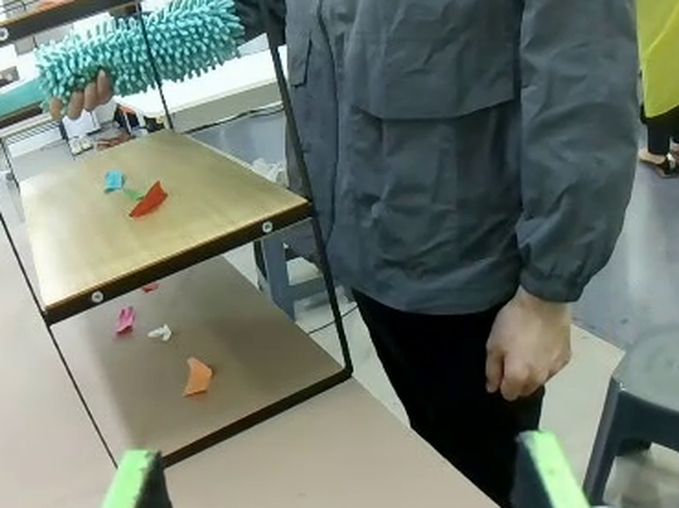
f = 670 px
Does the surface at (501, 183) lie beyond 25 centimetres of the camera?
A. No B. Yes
B
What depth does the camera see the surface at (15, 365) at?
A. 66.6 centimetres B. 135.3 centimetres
A
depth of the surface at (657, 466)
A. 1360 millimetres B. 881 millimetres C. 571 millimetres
A
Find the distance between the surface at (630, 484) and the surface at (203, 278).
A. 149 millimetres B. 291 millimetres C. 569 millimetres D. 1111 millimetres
D
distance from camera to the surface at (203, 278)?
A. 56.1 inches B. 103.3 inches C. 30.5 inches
C
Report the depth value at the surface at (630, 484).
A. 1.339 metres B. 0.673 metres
A
